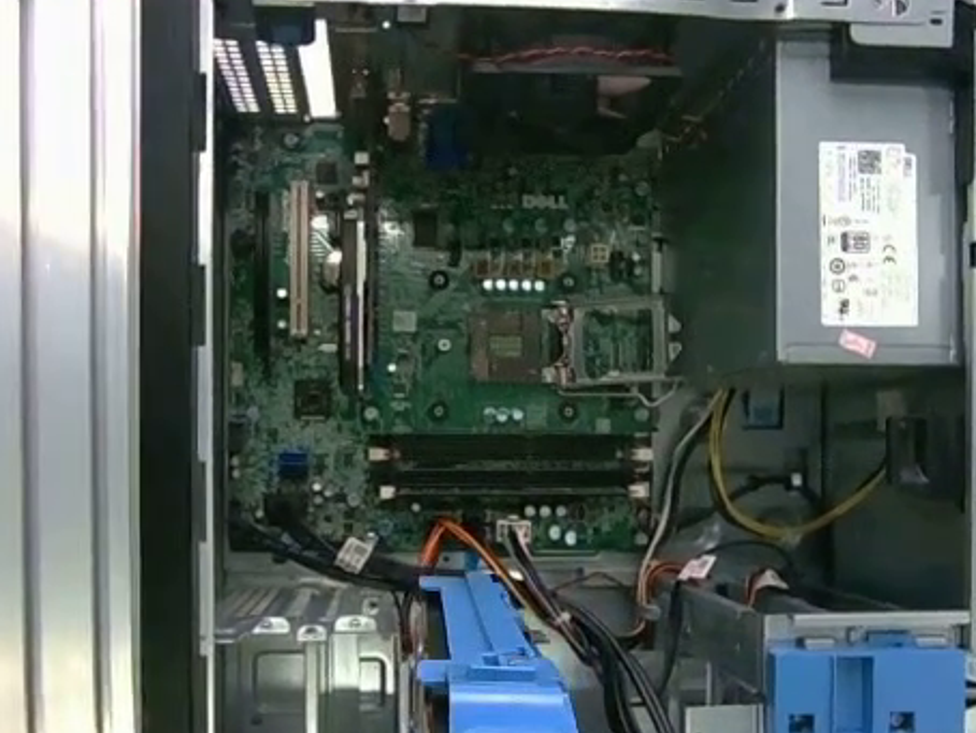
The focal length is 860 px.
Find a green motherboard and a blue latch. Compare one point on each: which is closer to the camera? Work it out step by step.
Green motherboard: pixel (512, 323), depth ≈ 48.9 cm
Blue latch: pixel (876, 695), depth ≈ 34.5 cm
Compare the depths: 34.5 < 48.9
Closer to the camera: blue latch
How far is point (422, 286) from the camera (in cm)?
48.7
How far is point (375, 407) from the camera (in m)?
0.486
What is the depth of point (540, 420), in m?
0.493
